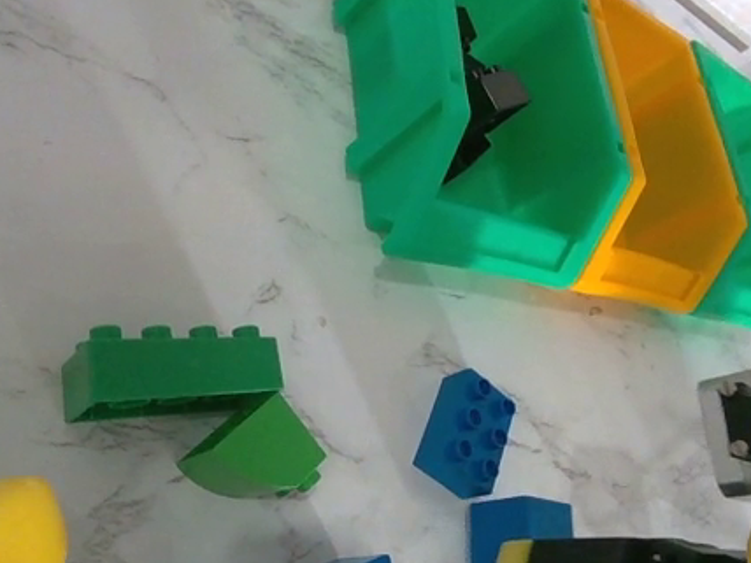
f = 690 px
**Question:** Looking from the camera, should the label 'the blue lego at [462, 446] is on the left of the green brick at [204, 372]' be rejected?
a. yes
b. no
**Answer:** a

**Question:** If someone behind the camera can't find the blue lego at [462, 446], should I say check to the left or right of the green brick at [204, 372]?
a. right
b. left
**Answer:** a

